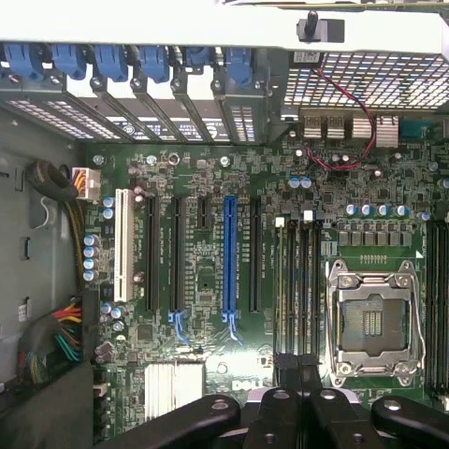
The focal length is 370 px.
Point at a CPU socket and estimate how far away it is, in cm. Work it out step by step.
Location: (372, 318)
Edge pixels: (375, 272), (375, 375)
Span in pixels = 375 - 272 = 103 px
Actual span ≈ 8.4 cm
Distance from the camera = focal length * actual span / span in pixels = 370 * 8.4 / 103 = 30.2 cm
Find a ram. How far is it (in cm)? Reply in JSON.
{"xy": [281, 282], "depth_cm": 29.9}
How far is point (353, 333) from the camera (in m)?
0.299
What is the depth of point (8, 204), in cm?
21.8
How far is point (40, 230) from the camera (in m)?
0.250
